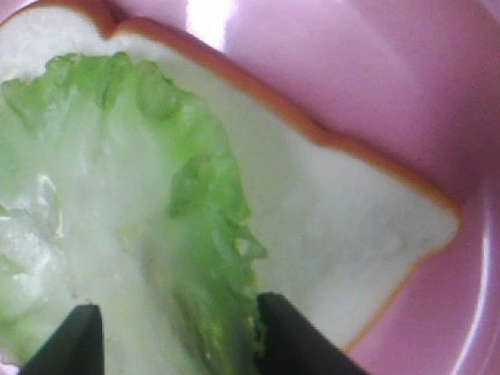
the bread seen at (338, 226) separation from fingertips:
6 cm
